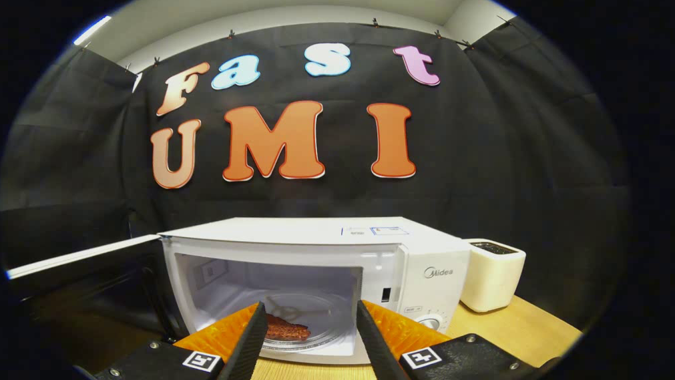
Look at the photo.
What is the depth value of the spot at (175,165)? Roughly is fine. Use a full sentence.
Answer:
The spot at (175,165) lies at roughly 61 centimetres from the camera.
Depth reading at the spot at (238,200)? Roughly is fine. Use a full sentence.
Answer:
The spot at (238,200) lies at roughly 63 centimetres from the camera.
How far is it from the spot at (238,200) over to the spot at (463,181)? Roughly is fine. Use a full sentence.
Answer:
Measured in 3D, the distance from the spot at (238,200) to the spot at (463,181) is 77 centimetres.
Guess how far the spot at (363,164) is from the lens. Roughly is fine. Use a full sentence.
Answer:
The image puts the spot at (363,164) at a depth of 65 centimetres.
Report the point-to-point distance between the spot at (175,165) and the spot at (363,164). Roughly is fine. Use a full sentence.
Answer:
As the crow flies, the spot at (175,165) to the spot at (363,164) is 68 centimetres.
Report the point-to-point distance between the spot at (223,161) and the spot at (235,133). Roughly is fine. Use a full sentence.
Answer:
The Euclidean distance from the spot at (223,161) to the spot at (235,133) measures 12 centimetres.
